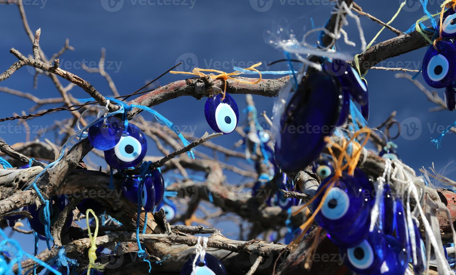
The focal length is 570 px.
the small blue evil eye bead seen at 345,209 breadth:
5.4 centimeters.
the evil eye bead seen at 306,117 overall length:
7.9 centimeters.
